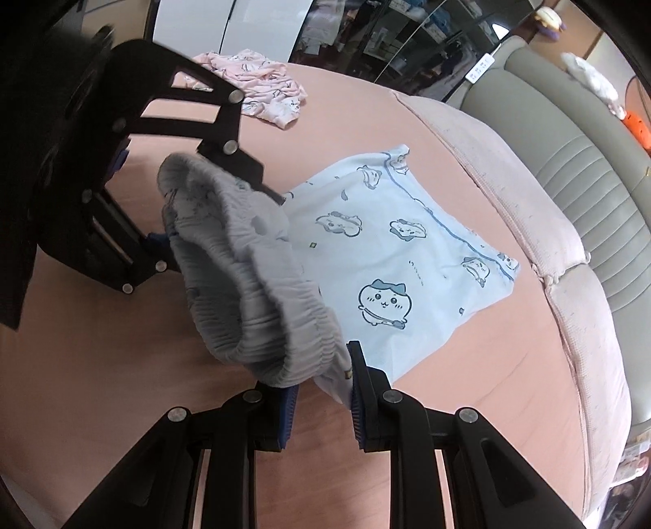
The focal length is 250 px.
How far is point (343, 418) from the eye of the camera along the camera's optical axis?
6.28 inches

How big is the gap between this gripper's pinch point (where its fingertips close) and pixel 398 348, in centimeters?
7.1

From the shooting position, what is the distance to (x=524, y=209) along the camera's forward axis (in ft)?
1.35

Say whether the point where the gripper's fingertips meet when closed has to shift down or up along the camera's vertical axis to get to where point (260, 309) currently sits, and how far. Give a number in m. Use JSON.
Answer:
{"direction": "up", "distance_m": 0.029}

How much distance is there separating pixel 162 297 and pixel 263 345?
131 millimetres

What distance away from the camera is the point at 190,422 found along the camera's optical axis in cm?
6.3

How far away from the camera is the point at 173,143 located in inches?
9.28

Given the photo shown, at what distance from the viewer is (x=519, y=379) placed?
24.9 cm

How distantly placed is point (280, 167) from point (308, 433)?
0.27 meters

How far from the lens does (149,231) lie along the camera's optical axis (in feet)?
0.58

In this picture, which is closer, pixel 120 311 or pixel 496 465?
pixel 496 465

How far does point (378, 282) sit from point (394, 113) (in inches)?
22.32

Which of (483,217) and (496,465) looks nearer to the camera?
(496,465)

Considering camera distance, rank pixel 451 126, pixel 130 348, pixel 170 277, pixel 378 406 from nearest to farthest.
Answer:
pixel 378 406, pixel 130 348, pixel 170 277, pixel 451 126

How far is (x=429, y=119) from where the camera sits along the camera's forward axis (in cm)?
51.9

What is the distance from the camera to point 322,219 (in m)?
0.22

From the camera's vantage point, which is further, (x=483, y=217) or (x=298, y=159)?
(x=483, y=217)

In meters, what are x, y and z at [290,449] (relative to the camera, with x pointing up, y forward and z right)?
(-0.110, 0.140, -0.024)

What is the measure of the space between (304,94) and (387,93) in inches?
18.81

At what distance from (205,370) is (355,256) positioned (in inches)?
5.76

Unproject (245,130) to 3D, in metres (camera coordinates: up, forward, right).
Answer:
(0.206, 0.281, -0.108)

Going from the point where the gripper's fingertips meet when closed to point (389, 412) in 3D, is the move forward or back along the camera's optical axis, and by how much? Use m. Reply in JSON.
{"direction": "back", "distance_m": 0.057}

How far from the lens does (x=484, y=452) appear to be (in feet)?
0.17

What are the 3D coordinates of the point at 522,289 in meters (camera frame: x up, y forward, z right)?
(-0.010, 0.347, 0.350)

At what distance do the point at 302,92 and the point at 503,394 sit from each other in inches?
21.48

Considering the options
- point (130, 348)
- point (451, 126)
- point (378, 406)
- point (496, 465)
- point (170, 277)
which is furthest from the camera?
point (451, 126)

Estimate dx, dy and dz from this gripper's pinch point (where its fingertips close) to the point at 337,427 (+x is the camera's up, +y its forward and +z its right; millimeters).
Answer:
(-64, 25, 7)
